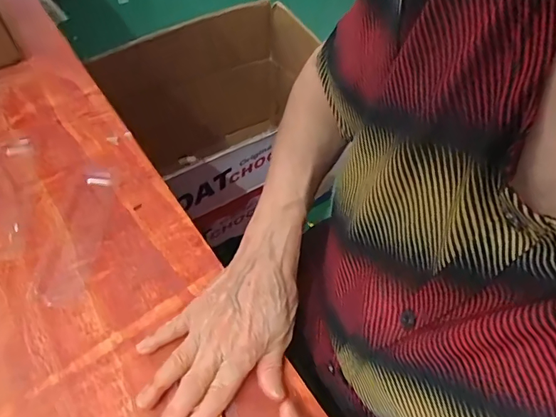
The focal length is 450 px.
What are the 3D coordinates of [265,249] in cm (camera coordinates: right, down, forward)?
(-1.0, 3.2, 35.4)

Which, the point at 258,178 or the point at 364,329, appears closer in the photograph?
the point at 364,329

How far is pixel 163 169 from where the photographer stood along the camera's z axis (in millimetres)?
1233

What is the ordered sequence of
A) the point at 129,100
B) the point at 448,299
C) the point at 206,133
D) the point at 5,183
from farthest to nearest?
the point at 206,133 > the point at 129,100 > the point at 5,183 > the point at 448,299

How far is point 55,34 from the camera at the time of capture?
56.9 centimetres

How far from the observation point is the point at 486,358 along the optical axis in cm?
23.7

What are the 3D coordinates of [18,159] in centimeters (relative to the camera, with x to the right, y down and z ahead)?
(-26.0, -5.0, 45.3)

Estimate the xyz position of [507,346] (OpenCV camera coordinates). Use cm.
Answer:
(11.6, 7.0, 22.5)

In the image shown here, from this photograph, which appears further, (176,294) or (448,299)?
(176,294)

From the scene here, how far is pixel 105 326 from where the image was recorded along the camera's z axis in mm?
368

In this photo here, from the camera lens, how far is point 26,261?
1.293ft

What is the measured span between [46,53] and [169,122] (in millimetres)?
621

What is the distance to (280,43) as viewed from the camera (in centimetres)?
114.3

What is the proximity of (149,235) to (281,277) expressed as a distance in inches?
5.49

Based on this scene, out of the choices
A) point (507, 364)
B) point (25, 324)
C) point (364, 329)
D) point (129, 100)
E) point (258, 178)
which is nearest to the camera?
point (507, 364)

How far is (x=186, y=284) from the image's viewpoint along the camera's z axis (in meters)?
0.39

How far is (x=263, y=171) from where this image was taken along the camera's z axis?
936 millimetres

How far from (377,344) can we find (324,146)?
0.18 metres

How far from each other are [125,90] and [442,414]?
94.8 centimetres

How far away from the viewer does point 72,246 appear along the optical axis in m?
0.40

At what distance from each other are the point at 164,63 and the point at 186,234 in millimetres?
728

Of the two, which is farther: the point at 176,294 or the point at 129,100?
the point at 129,100

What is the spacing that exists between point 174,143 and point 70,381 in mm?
927
